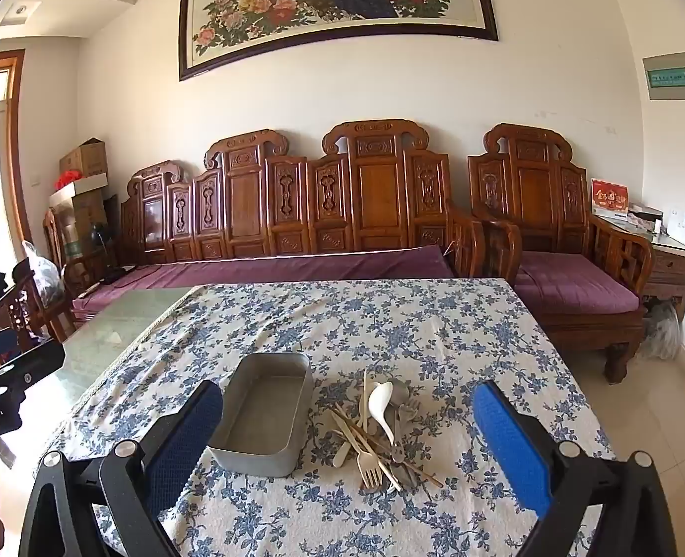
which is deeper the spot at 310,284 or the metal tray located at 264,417 the spot at 310,284
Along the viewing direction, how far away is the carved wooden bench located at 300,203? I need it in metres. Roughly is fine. 1.53 m
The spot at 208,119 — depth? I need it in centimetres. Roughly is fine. 151 cm
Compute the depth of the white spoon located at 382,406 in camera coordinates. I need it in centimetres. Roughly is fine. 39 cm
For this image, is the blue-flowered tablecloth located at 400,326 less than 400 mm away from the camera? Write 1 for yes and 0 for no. 0
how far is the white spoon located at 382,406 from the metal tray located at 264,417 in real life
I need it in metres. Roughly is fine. 0.19 m
